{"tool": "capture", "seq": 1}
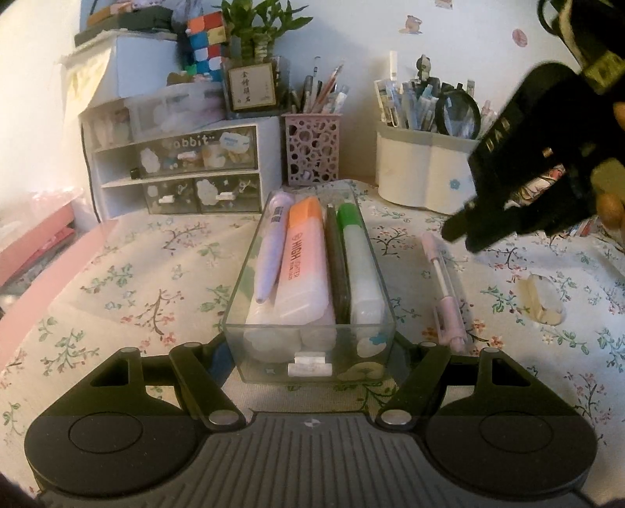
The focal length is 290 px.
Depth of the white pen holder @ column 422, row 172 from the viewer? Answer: Depth: 28.1 cm.
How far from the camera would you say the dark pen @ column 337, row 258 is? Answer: It's 15.8 cm away.
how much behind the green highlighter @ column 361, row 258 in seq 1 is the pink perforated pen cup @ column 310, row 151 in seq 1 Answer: 20.2 cm.
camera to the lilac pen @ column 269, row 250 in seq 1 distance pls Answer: Roughly 15.7 cm from the viewpoint.
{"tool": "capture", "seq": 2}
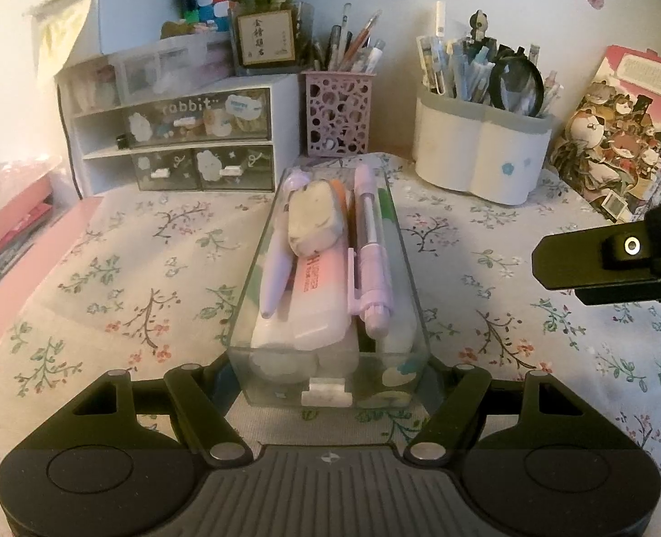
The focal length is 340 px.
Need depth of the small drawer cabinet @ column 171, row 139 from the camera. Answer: Its depth is about 25.9 cm.
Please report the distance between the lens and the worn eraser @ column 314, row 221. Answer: 14.7 cm.
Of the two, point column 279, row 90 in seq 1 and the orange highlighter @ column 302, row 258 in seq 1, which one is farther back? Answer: That would be point column 279, row 90 in seq 1.
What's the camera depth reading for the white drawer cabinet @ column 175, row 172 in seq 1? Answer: It's about 27.7 cm away.
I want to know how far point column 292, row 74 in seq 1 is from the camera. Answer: I'd say 34.3 cm.
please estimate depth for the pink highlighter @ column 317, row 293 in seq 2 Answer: Around 12.7 cm.
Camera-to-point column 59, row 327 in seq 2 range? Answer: Somewhere near 16.2 cm.
